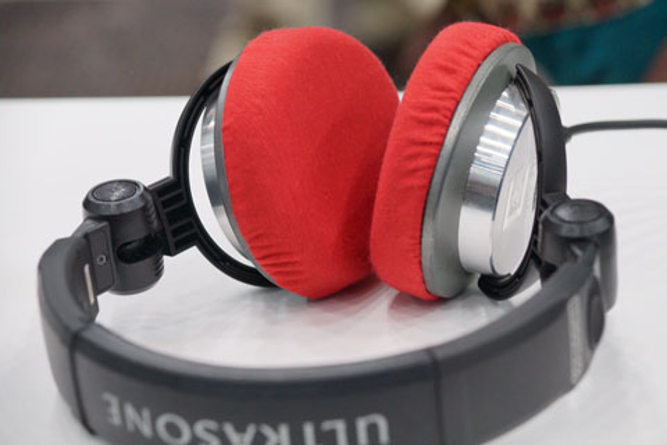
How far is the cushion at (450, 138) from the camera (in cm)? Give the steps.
Endpoints: (486, 23), (404, 293)
Physical size ≈ 9.8 cm
Size in pixels = √((486 − 404)² + (293 − 23)²) = 282 px
Focal length ≈ 2220 px
Depth = focal length × physical size / size in pixels = 2220 × 9.8 / 282 = 77.1 cm
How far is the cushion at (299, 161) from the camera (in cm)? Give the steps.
Endpoints: (322, 27), (280, 288)
Physical size ≈ 9.5 cm
Size in pixels = √((322 − 280)² + (288 − 27)²) = 264 px
Depth = focal length × physical size / size in pixels = 2220 × 9.5 / 264 = 79.9 cm
